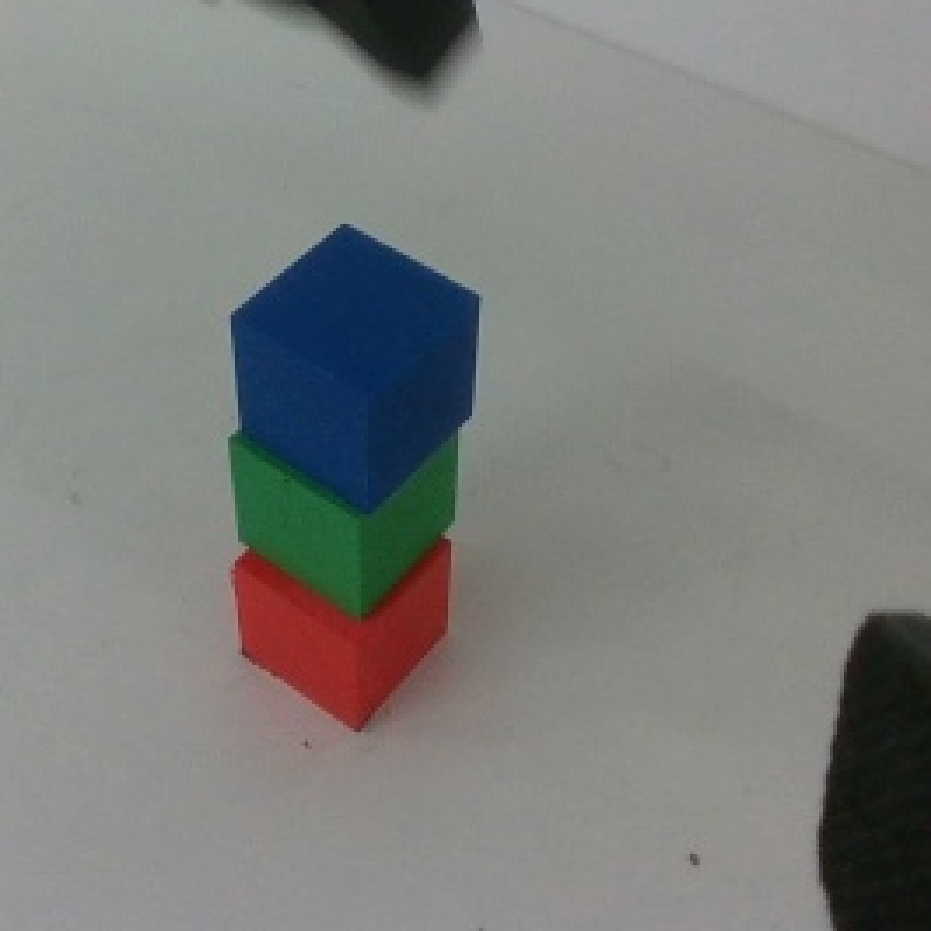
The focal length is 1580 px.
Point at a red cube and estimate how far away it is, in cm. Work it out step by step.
Location: (337, 652)
Edges: (243, 642), (442, 631)
Apparent size = sqrt((442 - 243)**2 + (642 - 631)**2) = 199 px
Actual size ~ 6.5 cm
Distance from the camera = focal length * actual size / apparent size = 1580 * 6.5 / 199 = 51.6 cm
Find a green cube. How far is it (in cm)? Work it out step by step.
Location: (344, 547)
Edges: (239, 525), (446, 525)
Apparent size = 446 - 239 = 207 px
Actual size ~ 6.3 cm
Distance from the camera = focal length * actual size / apparent size = 1580 * 6.3 / 207 = 48.1 cm
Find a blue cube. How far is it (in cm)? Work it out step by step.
Location: (358, 330)
Edges: (253, 297), (457, 427)
Apparent size = sqrt((457 - 253)**2 + (427 - 297)**2) = 242 px
Actual size ~ 7.0 cm
Distance from the camera = focal length * actual size / apparent size = 1580 * 7.0 / 242 = 45.7 cm
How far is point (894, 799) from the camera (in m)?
0.107
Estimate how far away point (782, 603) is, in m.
0.538
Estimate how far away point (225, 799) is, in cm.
49.6
